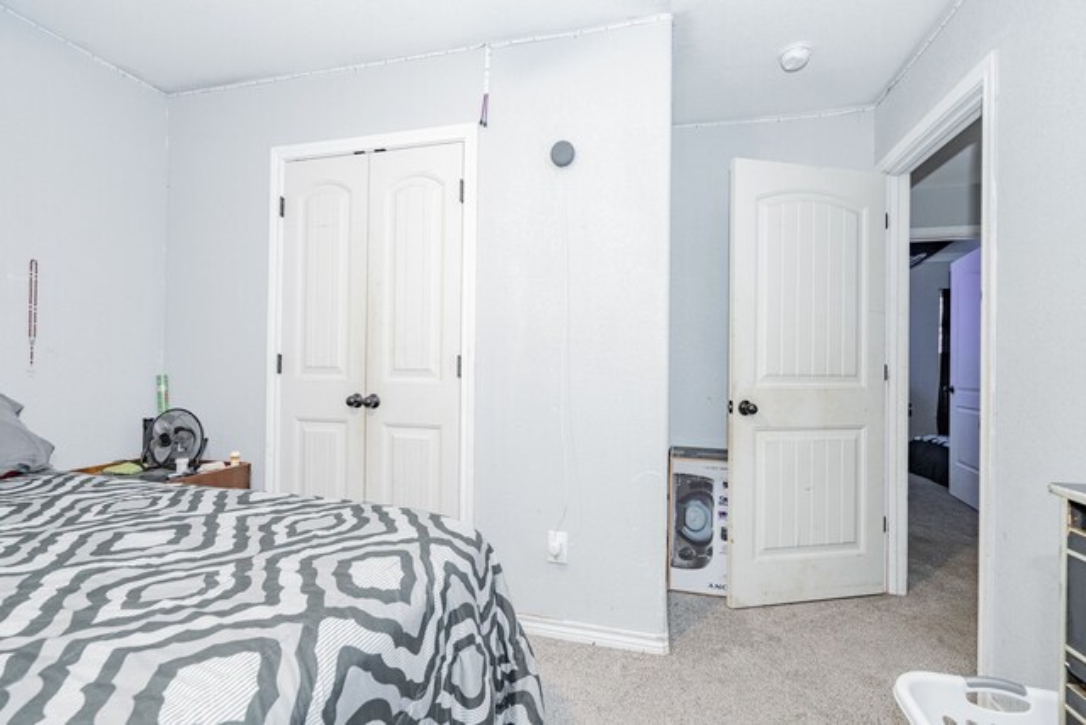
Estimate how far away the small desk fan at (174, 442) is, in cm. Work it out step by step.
Edge pixels: (143, 439), (207, 439)
Physical size ≈ 29.5 cm
Size in pixels = 207 - 143 = 64 px
Focal length ≈ 550 px
Distance from the camera = focal length * physical size / size in pixels = 550 * 29.5 / 64 = 253.5 cm
